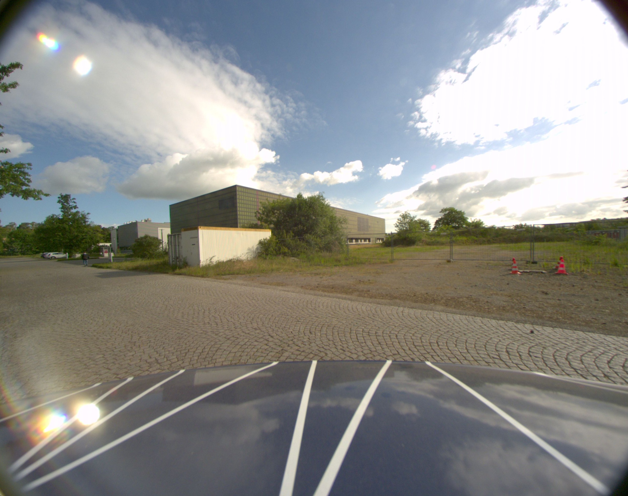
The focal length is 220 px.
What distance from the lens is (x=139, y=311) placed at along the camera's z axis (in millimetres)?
5897

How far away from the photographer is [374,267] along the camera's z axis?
43.3 feet

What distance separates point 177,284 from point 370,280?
846cm

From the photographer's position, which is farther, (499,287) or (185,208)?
(185,208)

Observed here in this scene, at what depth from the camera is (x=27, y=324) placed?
5.24 m

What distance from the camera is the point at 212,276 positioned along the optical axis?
1137cm

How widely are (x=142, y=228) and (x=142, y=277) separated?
189 feet

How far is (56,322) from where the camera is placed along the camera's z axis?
5.30 m

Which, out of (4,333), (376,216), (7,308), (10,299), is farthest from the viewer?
(376,216)

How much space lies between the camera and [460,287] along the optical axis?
292 inches

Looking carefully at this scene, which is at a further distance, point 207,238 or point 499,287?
point 207,238

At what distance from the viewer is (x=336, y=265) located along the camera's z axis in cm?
1458

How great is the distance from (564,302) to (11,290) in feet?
69.0

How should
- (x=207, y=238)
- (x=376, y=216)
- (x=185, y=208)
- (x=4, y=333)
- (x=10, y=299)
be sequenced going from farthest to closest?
(x=376, y=216), (x=185, y=208), (x=207, y=238), (x=10, y=299), (x=4, y=333)

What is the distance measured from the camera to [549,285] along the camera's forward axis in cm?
710

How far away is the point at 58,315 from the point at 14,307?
2894mm

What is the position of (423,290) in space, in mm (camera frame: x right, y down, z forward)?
(3482, 1299, 7107)

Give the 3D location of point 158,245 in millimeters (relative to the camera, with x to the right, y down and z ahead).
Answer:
(-18662, -606, 26304)

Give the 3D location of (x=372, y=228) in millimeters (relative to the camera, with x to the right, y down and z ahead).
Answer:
(19642, -7525, 75176)

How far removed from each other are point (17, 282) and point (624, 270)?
30211 millimetres

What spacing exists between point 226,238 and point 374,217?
68125 millimetres

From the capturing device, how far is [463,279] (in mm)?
8699
